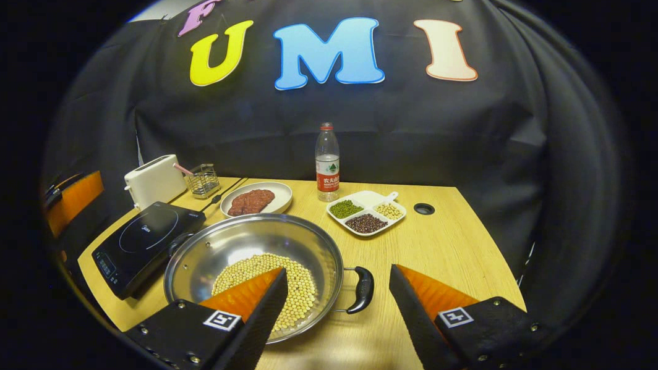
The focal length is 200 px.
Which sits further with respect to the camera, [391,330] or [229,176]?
[229,176]

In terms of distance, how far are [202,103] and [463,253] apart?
1004 millimetres

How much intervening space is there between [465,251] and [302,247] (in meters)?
0.32

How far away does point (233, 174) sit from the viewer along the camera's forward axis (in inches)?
29.40

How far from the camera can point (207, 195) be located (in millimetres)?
562

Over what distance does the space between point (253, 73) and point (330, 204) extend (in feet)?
1.88

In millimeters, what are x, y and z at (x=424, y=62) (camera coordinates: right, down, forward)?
(276, -413, 425)

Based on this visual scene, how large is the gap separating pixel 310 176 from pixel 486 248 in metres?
0.57

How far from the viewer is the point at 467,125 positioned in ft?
1.49

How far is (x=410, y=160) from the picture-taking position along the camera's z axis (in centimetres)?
56.2

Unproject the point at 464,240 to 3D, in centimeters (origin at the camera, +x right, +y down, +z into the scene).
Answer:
(28.1, 13.0, 32.8)

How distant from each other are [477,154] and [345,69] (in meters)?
0.50

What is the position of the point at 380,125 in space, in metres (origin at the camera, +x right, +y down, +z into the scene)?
(0.151, -0.199, 0.545)

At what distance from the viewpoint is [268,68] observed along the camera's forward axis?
21.33 inches

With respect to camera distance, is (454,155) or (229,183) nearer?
(454,155)

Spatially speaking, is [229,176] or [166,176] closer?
[166,176]

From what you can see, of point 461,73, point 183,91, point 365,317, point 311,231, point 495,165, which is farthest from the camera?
point 183,91

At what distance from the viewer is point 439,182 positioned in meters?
0.56

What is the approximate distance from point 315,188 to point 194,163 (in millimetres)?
604

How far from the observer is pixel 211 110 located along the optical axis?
2.092ft

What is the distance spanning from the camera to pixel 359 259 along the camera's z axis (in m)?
0.33

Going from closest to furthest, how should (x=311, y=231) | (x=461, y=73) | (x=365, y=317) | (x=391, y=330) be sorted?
(x=391, y=330), (x=365, y=317), (x=311, y=231), (x=461, y=73)

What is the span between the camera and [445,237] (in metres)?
0.35
